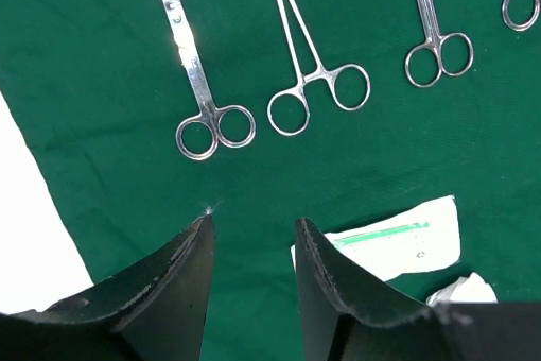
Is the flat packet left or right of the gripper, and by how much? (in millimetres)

101 millimetres right

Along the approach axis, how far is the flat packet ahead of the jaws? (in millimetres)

80 millimetres

